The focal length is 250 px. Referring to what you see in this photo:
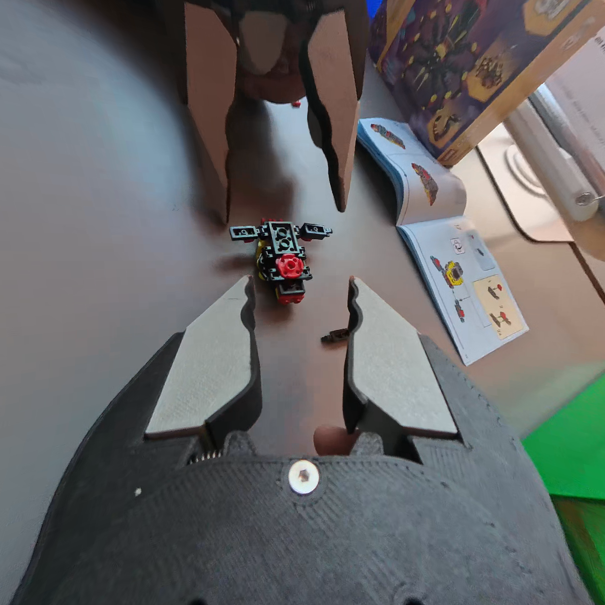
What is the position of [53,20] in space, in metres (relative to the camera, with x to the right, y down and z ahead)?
(-0.178, -0.202, 0.182)

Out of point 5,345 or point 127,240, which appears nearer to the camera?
point 5,345

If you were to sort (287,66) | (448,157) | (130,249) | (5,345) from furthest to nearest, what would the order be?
(448,157)
(287,66)
(130,249)
(5,345)

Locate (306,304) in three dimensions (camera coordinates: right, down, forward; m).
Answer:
(0.003, 0.001, 0.177)

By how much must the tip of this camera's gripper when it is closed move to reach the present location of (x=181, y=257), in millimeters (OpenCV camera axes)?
(-75, -14, 5)

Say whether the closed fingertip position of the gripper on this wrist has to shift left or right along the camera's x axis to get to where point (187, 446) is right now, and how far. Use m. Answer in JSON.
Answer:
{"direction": "left", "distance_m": 0.026}

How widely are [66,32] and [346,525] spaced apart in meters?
0.323

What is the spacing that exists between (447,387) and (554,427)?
21.4 centimetres

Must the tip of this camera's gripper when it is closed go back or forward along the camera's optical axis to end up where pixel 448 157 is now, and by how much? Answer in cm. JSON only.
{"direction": "forward", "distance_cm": 13.3}

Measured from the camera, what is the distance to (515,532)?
0.046 metres

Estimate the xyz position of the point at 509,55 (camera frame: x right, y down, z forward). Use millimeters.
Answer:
(171, -204, 210)

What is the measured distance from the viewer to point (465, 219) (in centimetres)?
26.9

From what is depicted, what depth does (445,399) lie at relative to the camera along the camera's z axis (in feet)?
0.229

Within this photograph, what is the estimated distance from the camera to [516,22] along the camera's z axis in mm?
202

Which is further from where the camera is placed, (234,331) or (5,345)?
(5,345)

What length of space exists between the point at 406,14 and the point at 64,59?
0.326 meters

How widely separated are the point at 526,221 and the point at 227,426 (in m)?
0.411

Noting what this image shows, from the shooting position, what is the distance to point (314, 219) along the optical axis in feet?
0.675

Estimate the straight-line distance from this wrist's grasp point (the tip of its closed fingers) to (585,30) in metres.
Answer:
0.286

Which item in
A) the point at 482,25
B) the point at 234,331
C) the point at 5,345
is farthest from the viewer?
the point at 482,25

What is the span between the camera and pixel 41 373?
11.7cm

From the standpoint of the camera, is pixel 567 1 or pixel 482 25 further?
pixel 482 25

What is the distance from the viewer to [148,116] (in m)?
0.183

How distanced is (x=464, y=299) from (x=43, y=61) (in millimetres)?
362

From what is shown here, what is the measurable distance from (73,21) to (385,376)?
32.0 centimetres

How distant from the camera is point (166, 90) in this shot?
19.6 centimetres

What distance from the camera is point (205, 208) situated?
175 mm
